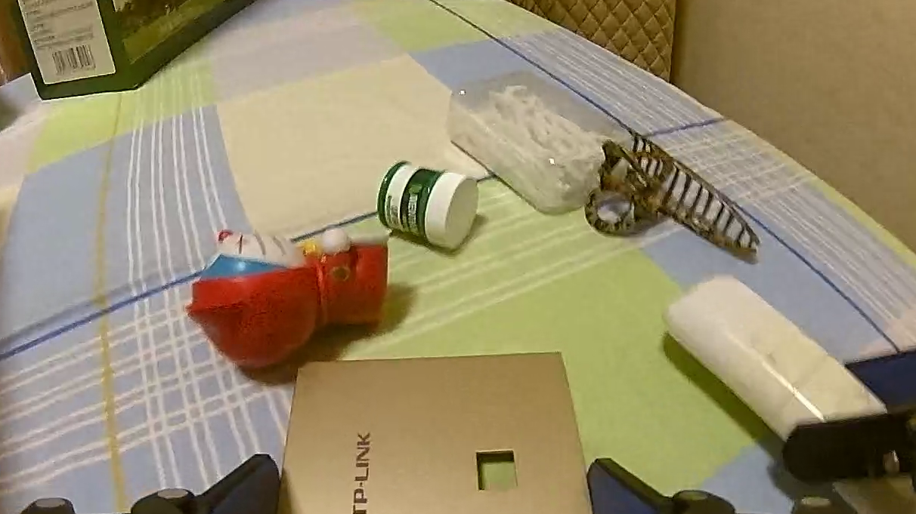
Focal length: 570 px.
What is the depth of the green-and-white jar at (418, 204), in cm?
23.4
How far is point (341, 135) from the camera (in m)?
0.306
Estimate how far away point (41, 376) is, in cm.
19.1
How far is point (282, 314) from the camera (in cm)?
17.2
